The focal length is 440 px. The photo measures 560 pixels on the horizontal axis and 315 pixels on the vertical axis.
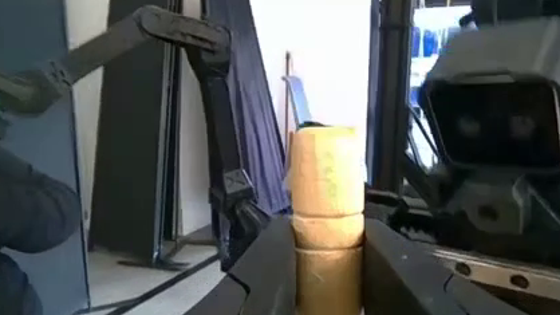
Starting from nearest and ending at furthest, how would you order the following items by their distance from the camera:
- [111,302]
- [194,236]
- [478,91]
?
[478,91] < [111,302] < [194,236]

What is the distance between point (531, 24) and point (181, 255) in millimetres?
2953

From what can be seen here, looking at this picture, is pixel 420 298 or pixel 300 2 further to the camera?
pixel 300 2

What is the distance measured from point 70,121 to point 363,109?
2.258 meters

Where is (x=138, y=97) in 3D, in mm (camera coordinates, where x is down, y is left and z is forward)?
(-381, 892, 2756)

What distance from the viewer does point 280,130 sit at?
11.190ft

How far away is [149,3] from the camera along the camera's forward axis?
107.98 inches

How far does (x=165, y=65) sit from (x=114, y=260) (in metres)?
1.292

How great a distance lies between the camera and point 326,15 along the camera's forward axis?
11.354 feet

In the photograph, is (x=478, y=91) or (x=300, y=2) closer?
(x=478, y=91)

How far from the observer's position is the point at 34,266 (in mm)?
1944

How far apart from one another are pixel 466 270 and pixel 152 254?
2833 millimetres

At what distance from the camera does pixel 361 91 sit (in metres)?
3.524

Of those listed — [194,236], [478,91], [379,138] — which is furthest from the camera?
[194,236]

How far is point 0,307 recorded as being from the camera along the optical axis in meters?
0.570

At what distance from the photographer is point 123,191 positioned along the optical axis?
2.829m

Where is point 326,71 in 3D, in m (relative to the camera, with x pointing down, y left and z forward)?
(-0.698, -0.377, 3.529)

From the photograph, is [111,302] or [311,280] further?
[111,302]

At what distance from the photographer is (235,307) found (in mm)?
63

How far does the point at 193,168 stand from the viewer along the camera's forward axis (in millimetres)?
2999

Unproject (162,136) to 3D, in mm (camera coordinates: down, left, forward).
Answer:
(-135, 734, 2735)

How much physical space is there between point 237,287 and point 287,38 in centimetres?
358.5

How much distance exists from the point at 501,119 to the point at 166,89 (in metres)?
2.706
